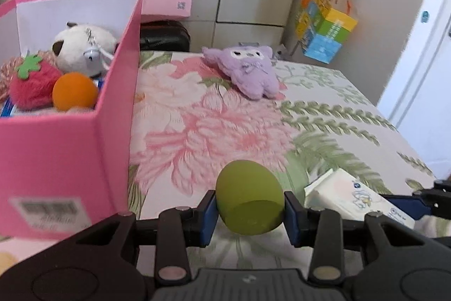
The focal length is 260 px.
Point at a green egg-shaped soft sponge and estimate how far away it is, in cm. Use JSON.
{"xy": [249, 194], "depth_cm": 13.1}
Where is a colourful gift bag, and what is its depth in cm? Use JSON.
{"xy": [323, 28], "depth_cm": 75.7}
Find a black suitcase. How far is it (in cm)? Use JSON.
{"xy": [165, 36], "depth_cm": 78.8}
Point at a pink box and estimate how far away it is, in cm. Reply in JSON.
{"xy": [47, 144], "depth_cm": 8.8}
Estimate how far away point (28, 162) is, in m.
0.089
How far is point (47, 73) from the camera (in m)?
0.187
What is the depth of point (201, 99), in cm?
31.0
